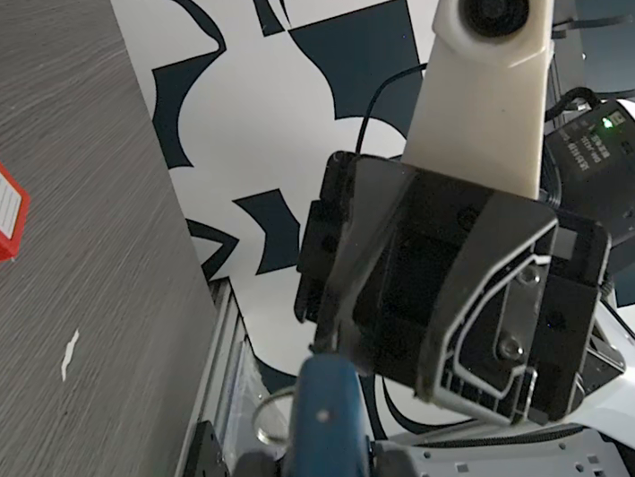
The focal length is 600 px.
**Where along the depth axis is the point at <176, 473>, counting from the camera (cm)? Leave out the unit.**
50.9

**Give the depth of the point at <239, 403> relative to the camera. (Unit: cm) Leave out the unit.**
69.5

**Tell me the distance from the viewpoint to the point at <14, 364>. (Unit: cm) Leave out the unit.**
33.1

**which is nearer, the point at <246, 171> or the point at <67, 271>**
point at <67, 271>

